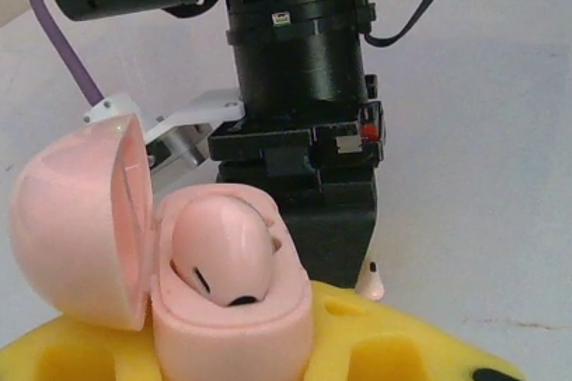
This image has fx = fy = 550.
In the camera view, which way is the pale pink charging case at column 90, row 240 from the pale pink earbud at column 223, row 247: left or right? Answer: left
So the gripper opens to 3 centimetres. Is the pale pink earbud at column 223, row 247 too wide for it? Answer: no
